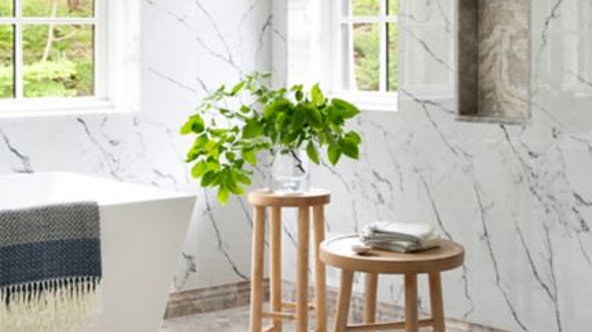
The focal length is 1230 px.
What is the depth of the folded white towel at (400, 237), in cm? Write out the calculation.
Edges: (360, 234), (440, 240)
Actual span: about 25.5 cm
Span in the image = sqrt((440 - 360)^2 + (240 - 234)^2) = 80 px
Distance from the camera = focal length * actual span / span in the image = 1230 * 25.5 / 80 = 392.1 cm
